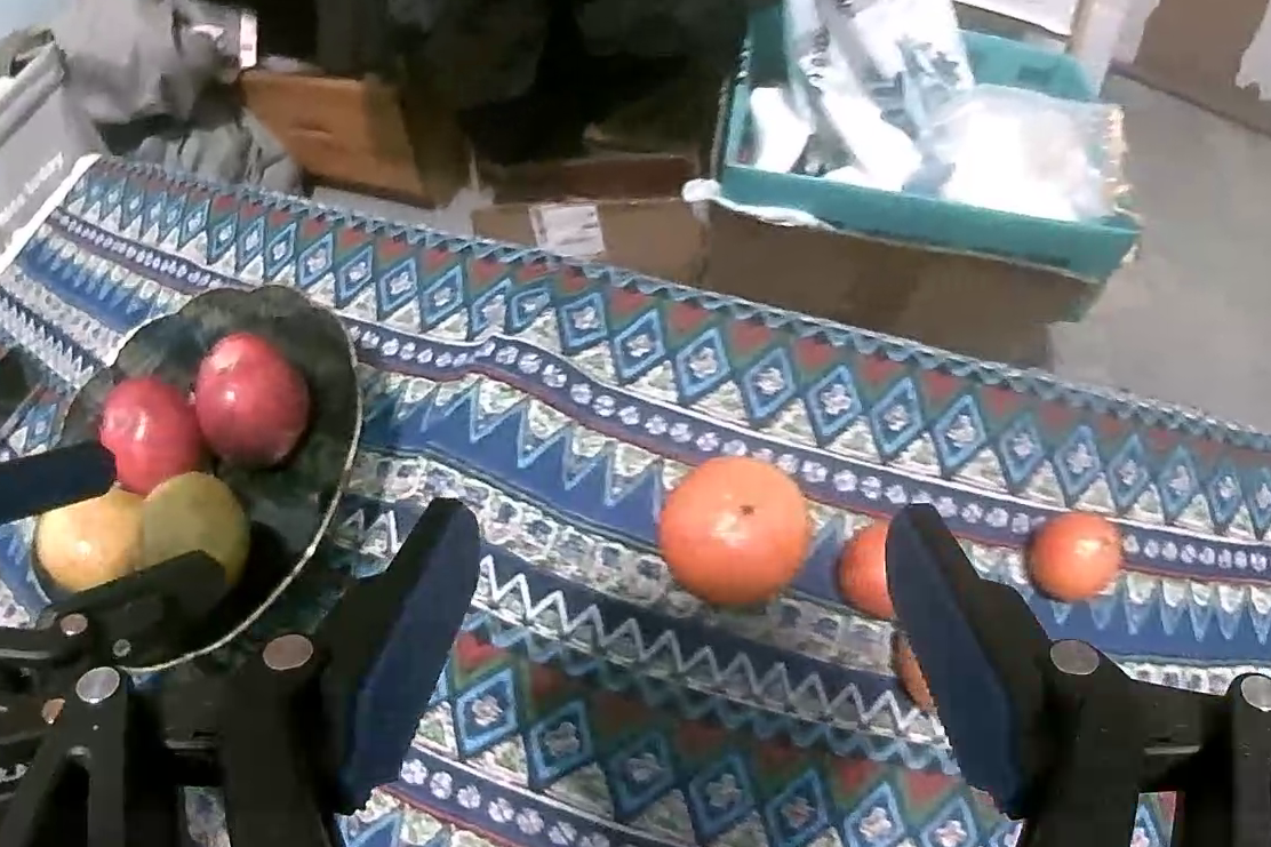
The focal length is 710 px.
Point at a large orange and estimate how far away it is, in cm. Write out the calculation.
Location: (732, 522)
Edges: (691, 592), (776, 469)
Size in the image = √((776 - 691)² + (592 - 469)²) = 150 px
Real size ≈ 6.4 cm
Depth = focal length × real size / size in the image = 710 × 6.4 / 150 = 30.3 cm
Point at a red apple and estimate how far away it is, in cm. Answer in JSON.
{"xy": [249, 393], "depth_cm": 32.6}
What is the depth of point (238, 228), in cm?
45.4
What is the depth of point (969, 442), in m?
0.35
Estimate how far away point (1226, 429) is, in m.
0.34
